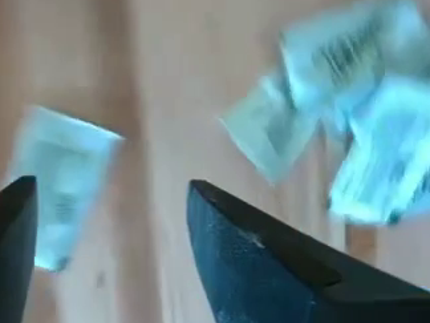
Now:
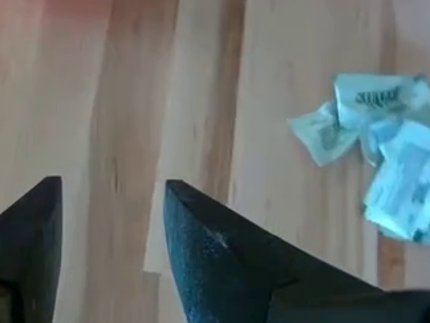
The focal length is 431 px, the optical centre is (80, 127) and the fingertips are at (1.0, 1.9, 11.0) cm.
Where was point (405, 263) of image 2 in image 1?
[376, 246]
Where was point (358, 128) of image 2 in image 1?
[320, 105]
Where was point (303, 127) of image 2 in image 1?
[242, 124]
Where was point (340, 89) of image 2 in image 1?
[291, 53]
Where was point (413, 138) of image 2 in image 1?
[394, 103]
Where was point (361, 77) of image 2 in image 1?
[319, 21]
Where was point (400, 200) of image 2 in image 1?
[374, 182]
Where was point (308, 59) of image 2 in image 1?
[237, 5]
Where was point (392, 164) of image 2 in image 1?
[365, 143]
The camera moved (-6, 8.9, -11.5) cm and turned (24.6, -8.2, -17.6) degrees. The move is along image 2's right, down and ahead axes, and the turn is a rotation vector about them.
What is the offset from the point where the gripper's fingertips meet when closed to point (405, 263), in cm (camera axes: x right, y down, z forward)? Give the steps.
Match in image 1: (376, 246)
Lens distortion: small
With the camera's turn undone = (376, 246) rotated by (-24.6, 8.2, 17.6) degrees = (495, 685)
Shift in y = 685 - 263 = 422 px
Pixels from centre = 685 - 127 = 558 px
Depth = (focal length * move down - pixels from centre * move ahead) / shift = (431 * 8.9 - 558 * (-11.5)) / 422 = (3835.9 - (-6417)) / 422 = 10252.9 / 422 = 24.3 cm
Right of the camera ~ 18.6 cm
Down from the camera ~ 7.8 cm
Offset = (right, down, depth) - fingertips = (18.6, 7.8, 24.3) - (1.0, 1.9, 11.0) = (17.6, 5.9, 13.3) cm
Would the fingertips close on that exact spot? no
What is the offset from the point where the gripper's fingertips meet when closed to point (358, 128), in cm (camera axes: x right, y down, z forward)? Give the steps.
Match in image 1: (320, 105)
Lens distortion: small
With the camera's turn undone = (320, 105) rotated by (-24.6, 8.2, 17.6) degrees = (407, 410)
Shift in y = 410 - 128 = 282 px
Pixels from centre = 410 - 127 = 283 px
Depth = (focal length * move down - pixels from centre * move ahead) / shift = (431 * 8.9 - 283 * (-11.5)) / 282 = (3835.9 - (-3254.5)) / 282 = 7090.4 / 282 = 25.1 cm
Right of the camera ~ 16.4 cm
Down from the camera ~ 0.0 cm
Offset = (right, down, depth) - fingertips = (16.4, 0.0, 25.1) - (1.0, 1.9, 11.0) = (15.4, -1.9, 14.1) cm
Would the fingertips close on that exact spot? no
